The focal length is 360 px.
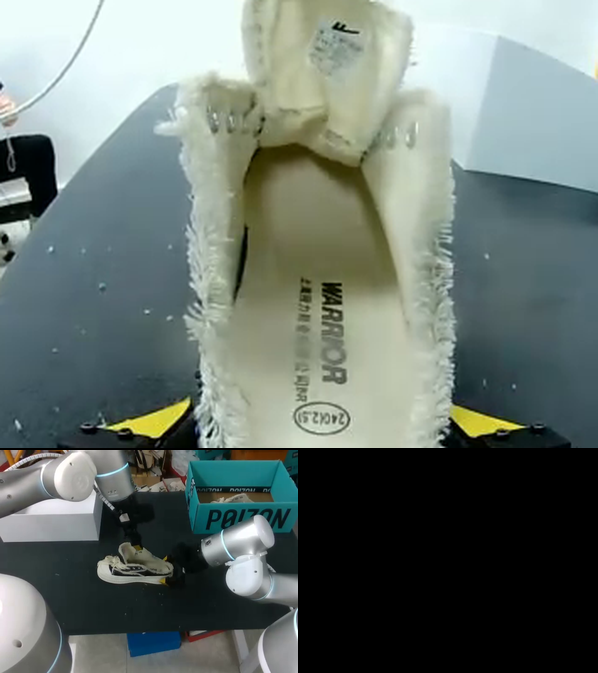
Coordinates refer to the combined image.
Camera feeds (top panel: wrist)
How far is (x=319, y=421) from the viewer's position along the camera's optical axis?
9.2 centimetres

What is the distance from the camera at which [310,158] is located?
15.6 centimetres

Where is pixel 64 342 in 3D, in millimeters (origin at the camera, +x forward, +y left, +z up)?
(137, 113, -51)

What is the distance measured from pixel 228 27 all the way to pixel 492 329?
148.8cm

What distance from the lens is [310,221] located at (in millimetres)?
145

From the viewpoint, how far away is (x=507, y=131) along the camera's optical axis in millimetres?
301

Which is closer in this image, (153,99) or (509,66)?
(509,66)

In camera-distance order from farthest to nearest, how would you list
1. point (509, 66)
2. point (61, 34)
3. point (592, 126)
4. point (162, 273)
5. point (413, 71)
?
1. point (61, 34)
2. point (413, 71)
3. point (592, 126)
4. point (509, 66)
5. point (162, 273)

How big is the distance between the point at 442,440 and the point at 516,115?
32.5 cm

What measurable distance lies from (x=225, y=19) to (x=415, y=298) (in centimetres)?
150.9

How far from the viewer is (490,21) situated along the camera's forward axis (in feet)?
4.047

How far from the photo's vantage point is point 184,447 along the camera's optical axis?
82 mm

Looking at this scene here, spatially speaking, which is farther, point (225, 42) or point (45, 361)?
point (225, 42)

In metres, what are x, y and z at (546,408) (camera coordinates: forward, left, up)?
(0.116, -0.113, -0.079)

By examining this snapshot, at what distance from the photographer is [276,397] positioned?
9.9cm

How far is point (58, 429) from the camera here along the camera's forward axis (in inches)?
3.94

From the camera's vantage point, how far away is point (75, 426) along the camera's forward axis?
4.05 inches

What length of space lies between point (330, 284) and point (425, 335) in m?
0.051

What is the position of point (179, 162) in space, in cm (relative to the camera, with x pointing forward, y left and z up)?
(29.8, 10.4, 5.6)

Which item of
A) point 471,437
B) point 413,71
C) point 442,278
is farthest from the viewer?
point 413,71

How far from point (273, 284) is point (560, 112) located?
0.350m

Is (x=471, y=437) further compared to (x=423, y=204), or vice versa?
(x=423, y=204)

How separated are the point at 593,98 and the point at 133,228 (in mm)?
451
